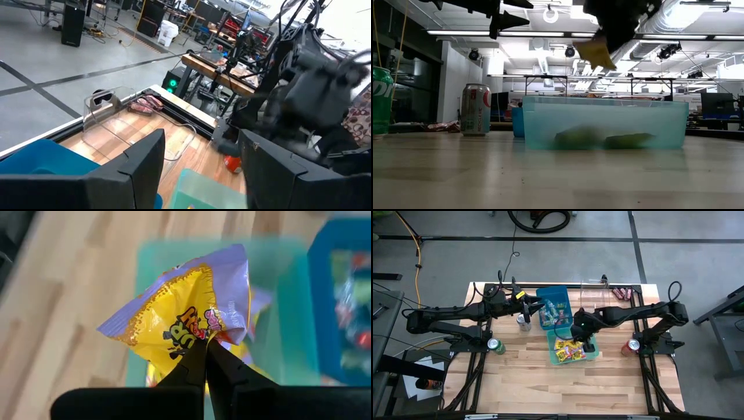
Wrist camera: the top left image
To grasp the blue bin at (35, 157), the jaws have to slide left.
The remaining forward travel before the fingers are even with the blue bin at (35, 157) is 18.8 centimeters.
